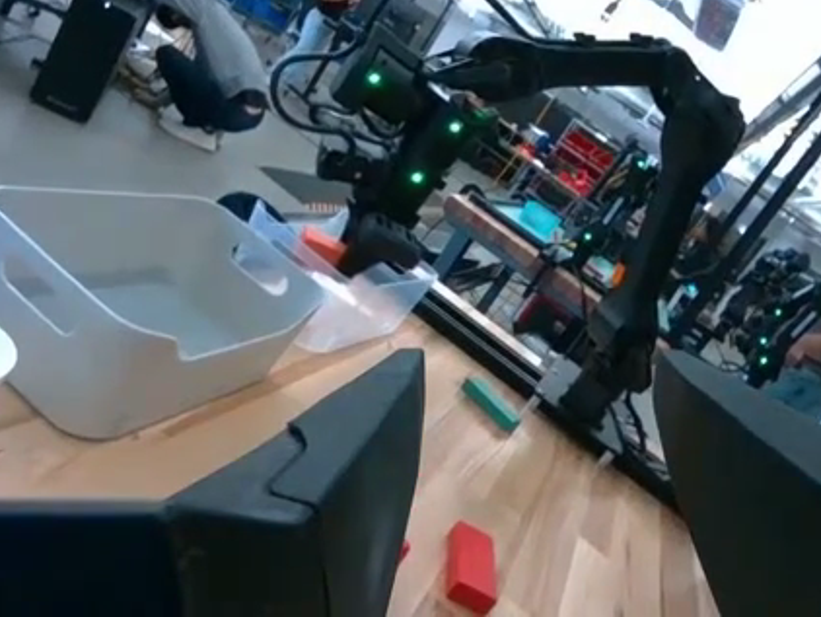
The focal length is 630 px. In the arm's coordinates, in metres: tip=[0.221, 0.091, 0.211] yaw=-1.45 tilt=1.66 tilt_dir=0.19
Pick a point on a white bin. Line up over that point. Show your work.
White bin: pixel (197, 335)
Going straight down, the gripper lands: below the image
Offset right in the image ~ -0.137 m
Offset up in the image ~ 0.351 m
Image right, in the arm's axes = (cos(yaw), sin(yaw)) = (cos(-1.45), sin(-1.45)) = (0.121, -0.993)
Image up, in the arm's axes = (-sin(yaw), cos(yaw)) = (0.993, 0.121)
Move = offset right * image right + offset up * image up = -0.137 * (0.121, -0.993) + 0.351 * (0.993, 0.121) = (0.332, 0.179) m
Goal = tip + move = (0.221, 0.091) + (0.332, 0.179) = (0.553, 0.270) m
Distance to move = sqrt(0.332**2 + 0.179**2) = 0.377 m
Lined up to begin with (within 0.02 m)? 0.377 >= 0.02, so no
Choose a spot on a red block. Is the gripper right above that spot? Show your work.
Red block: pixel (469, 551)
Going straight down, the gripper lands: below the image
Offset right in the image ~ 0.109 m
Offset up in the image ~ 0.272 m
Image right, in the arm's axes = (cos(yaw), sin(yaw)) = (cos(-1.45), sin(-1.45)) = (0.121, -0.993)
Image up, in the arm's axes = (-sin(yaw), cos(yaw)) = (0.993, 0.121)
Move = offset right * image right + offset up * image up = 0.109 * (0.121, -0.993) + 0.272 * (0.993, 0.121) = (0.283, -0.075) m
Goal = tip + move = (0.221, 0.091) + (0.283, -0.075) = (0.504, 0.016) m
Distance to move = sqrt(0.283**2 + (-0.075)**2) = 0.293 m
Lined up (within 0.02 m)? 0.293 >= 0.02, so no
